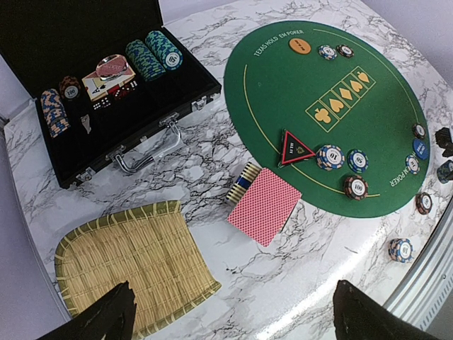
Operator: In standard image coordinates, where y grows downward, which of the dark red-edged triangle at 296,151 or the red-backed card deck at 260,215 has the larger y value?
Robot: The red-backed card deck.
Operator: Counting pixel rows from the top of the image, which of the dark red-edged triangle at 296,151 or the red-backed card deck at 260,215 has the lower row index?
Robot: The dark red-edged triangle.
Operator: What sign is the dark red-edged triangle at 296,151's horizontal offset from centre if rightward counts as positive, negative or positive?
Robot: Positive.
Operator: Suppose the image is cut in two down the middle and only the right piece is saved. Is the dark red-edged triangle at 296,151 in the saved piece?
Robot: Yes.
